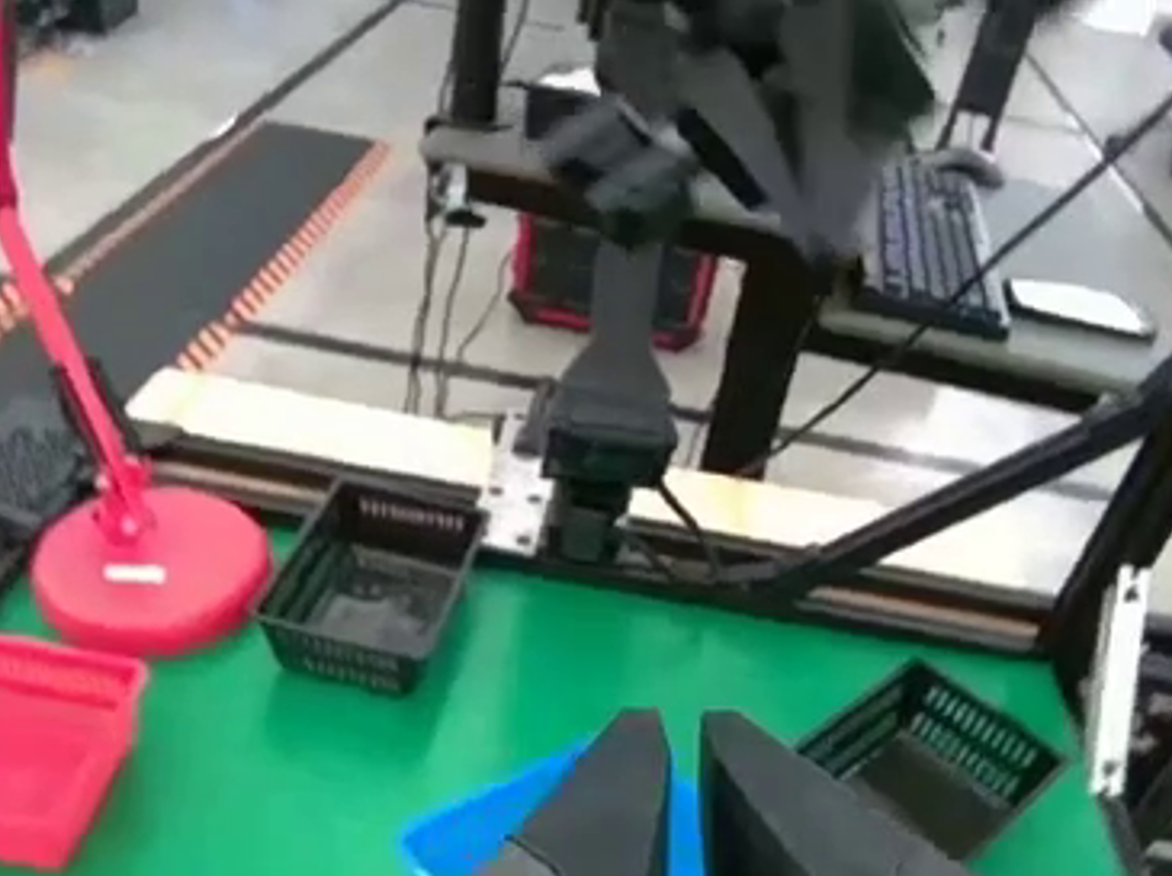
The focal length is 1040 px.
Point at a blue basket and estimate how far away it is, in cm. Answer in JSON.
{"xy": [457, 835], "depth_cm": 53.2}
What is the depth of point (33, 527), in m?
0.68
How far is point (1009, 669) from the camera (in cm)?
75.3
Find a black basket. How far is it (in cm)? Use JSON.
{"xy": [358, 608], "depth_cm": 69.6}
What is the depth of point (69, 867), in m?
0.53
